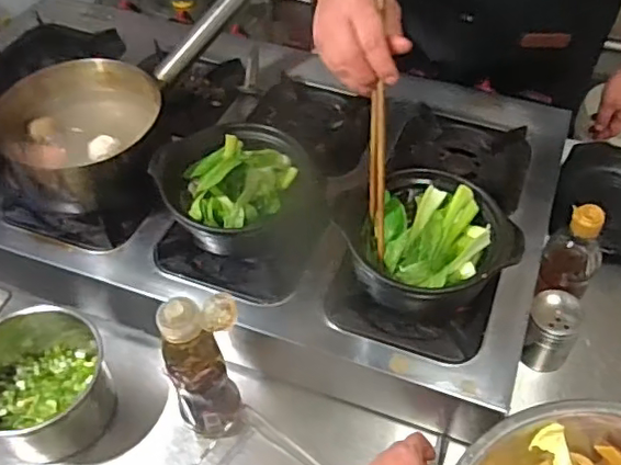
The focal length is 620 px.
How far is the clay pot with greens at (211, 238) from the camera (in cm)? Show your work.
Endpoints: (152, 179), (320, 180)
Physical span ≈ 19.9 cm
Apparent span = √((320 − 152)² + (180 − 179)²) = 168 px
Depth = focal length × physical span / apparent span = 620 × 19.9 / 168 = 73.4 cm
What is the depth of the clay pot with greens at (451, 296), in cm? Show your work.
Endpoints: (346, 243), (524, 243)
Physical span ≈ 19.9 cm
Apparent span = 524 − 346 = 178 px
Depth = focal length × physical span / apparent span = 620 × 19.9 / 178 = 69.3 cm
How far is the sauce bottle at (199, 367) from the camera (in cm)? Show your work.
Endpoints: (193, 300), (201, 436)
Physical span ≈ 14.4 cm
Apparent span = √((201 − 193)² + (436 − 300)²) = 136 px
Depth = focal length × physical span / apparent span = 620 × 14.4 / 136 = 65.6 cm
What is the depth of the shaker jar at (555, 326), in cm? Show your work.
Endpoints: (560, 290), (542, 373)
Physical span ≈ 10.8 cm
Apparent span = √((560 − 542)² + (373 − 290)²) = 85 px
Depth = focal length × physical span / apparent span = 620 × 10.8 / 85 = 78.8 cm
